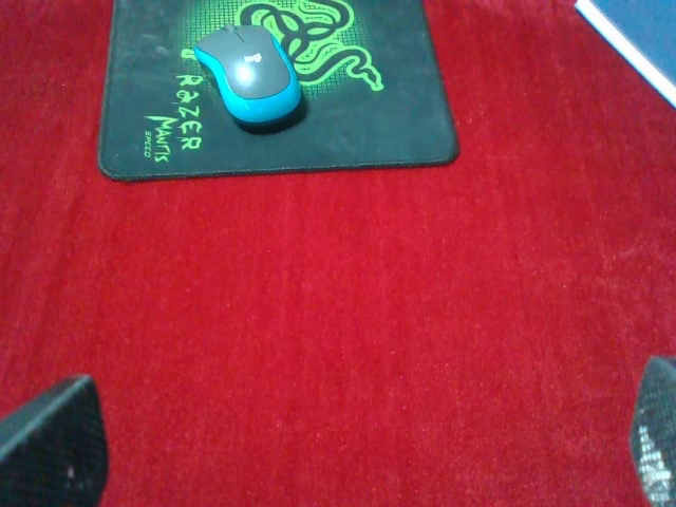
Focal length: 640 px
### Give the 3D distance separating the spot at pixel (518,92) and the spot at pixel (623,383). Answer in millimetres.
230 mm

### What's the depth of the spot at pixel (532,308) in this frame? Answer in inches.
15.3 in

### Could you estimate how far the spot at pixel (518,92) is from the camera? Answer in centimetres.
48.3 cm

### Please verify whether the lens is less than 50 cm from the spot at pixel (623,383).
yes

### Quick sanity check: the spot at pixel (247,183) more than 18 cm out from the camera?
yes

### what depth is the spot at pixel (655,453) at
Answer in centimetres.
9.6 cm

